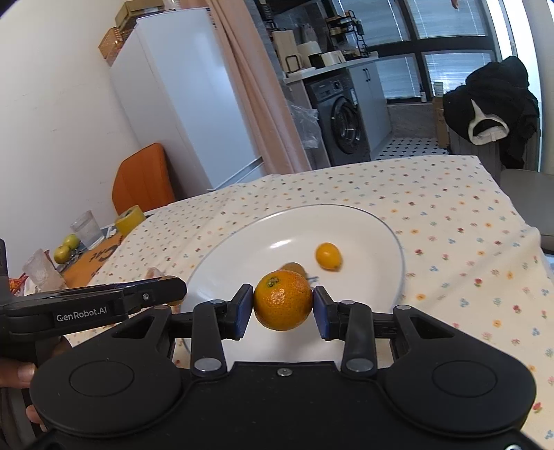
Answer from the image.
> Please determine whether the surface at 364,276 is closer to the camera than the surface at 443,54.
yes
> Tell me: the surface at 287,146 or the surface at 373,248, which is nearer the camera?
The surface at 373,248 sits closer.
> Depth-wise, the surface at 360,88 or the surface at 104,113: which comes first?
The surface at 104,113 is closer to the camera.
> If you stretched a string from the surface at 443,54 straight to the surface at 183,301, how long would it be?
I get 271.5 centimeters.
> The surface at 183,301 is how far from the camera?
Approximately 22.8 centimeters.
